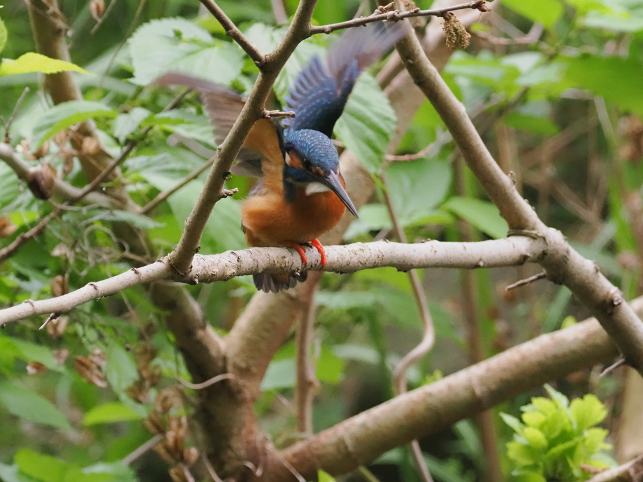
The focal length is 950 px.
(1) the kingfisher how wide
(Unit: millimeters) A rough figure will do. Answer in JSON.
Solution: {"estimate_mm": 113}
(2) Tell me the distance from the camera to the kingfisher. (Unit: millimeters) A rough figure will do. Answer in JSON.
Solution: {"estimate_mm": 522}
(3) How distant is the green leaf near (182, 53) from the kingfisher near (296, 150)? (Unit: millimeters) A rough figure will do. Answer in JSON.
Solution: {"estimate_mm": 86}
